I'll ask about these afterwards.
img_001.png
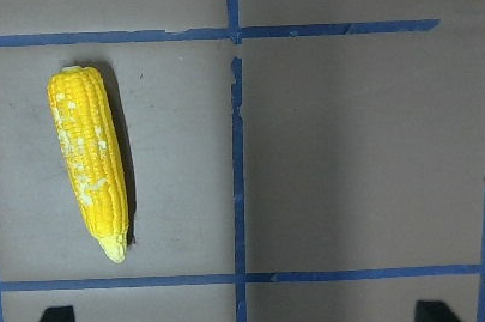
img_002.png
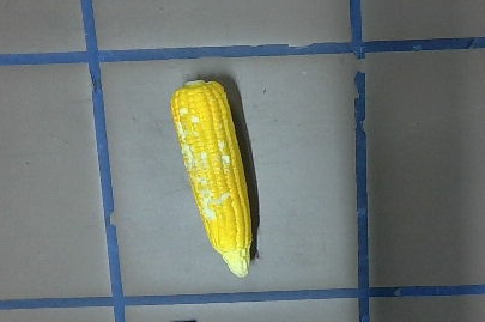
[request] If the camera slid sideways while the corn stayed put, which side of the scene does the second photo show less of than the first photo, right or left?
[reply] right
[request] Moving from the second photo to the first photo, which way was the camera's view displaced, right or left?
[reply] right
